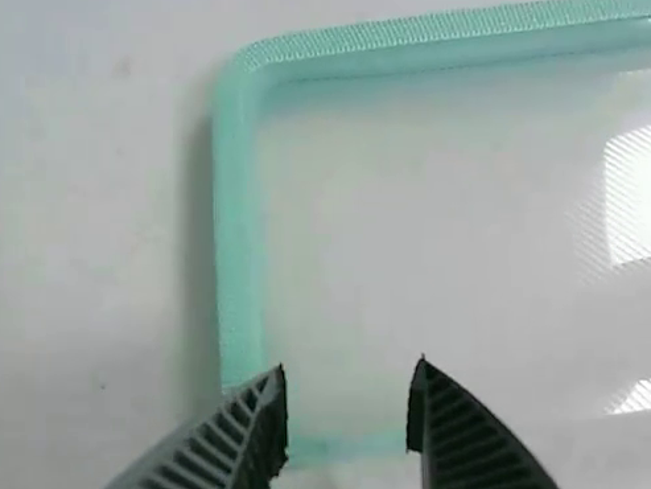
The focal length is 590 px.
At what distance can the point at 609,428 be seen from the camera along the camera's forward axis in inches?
6.60

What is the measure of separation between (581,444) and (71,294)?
0.152 m

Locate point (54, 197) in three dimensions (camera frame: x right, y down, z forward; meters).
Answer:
(-0.082, -0.014, 0.182)

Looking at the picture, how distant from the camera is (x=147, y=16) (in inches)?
7.75

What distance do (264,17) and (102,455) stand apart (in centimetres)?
14.2

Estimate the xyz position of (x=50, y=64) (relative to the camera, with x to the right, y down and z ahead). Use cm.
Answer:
(-8.8, -5.8, 19.3)

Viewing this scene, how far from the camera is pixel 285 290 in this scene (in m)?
0.176

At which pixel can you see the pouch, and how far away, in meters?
(235,187), 0.181 meters

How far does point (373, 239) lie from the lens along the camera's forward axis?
181mm

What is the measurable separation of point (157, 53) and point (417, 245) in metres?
0.103

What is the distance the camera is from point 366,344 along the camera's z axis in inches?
6.80

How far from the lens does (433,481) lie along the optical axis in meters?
0.094

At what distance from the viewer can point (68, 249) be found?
17.8 centimetres

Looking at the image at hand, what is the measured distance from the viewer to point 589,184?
186 millimetres

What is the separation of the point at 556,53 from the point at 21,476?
0.667ft
